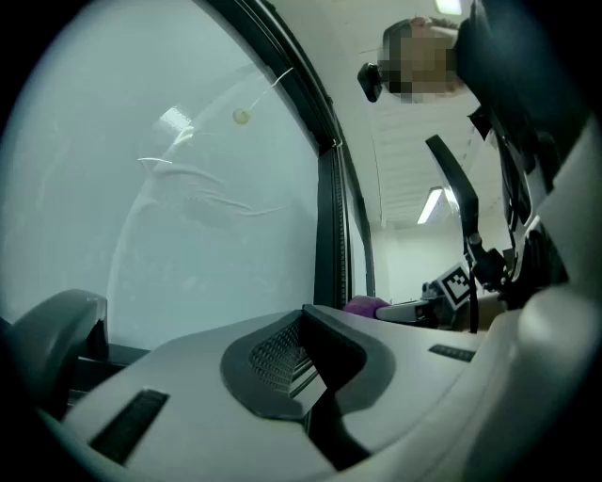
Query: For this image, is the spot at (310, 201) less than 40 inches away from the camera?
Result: yep
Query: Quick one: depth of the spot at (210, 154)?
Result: ~6.1 inches
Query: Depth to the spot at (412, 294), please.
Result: ~94.6 inches
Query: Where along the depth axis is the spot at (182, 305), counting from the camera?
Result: ~4.3 inches
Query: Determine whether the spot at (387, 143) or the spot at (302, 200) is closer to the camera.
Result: the spot at (302, 200)
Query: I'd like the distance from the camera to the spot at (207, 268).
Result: ~5.6 inches
